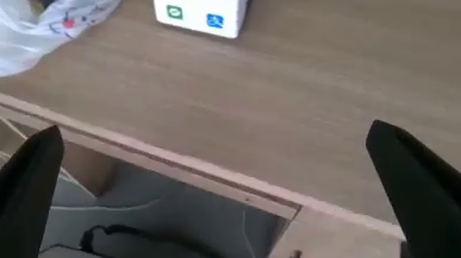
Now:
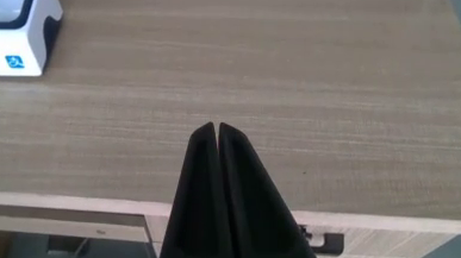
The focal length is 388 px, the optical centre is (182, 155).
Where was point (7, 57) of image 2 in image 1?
[209, 15]
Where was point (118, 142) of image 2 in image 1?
[305, 130]
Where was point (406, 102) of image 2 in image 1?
out of view
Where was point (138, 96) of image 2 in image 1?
[332, 84]
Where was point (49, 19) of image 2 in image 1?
out of view
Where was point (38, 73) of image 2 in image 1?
[233, 35]
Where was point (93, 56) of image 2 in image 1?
[288, 26]
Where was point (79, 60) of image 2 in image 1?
[273, 27]
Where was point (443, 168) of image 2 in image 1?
out of view
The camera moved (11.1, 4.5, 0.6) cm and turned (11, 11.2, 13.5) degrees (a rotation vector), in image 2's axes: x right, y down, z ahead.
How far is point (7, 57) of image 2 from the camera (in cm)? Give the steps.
Match in image 1: (209, 15)
Lens distortion: small
Corrected for the turn = (209, 15) rotated by (-11, -11.2, -13.5) degrees = (110, 99)
Disparity in x = 110 − 7 = 103 px
Pixels from centre = 110 − 182 = -72 px
Depth = (focal length × move right − pixels from centre × move ahead) ÷ disparity = (388 × 11.1 − (-72) × 0.6) ÷ 103 = (4306.8 − (-43.2)) ÷ 103 = 4350 ÷ 103 = 42.2 cm
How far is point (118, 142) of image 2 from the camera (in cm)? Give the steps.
Match in image 1: (305, 130)
Lens distortion: small
Corrected for the turn = (305, 130) rotated by (-11, -11.2, -13.5) degrees = (226, 186)
Disparity in x = 226 − 118 = 108 px
Pixels from centre = 226 − 182 = 44 px
Depth = (focal length × move right − pixels from centre × move ahead) ÷ disparity = (388 × 11.1 − 44 × 0.6) ÷ 108 = (4306.8 − 26.4) ÷ 108 = 4280.4 ÷ 108 = 39.6 cm
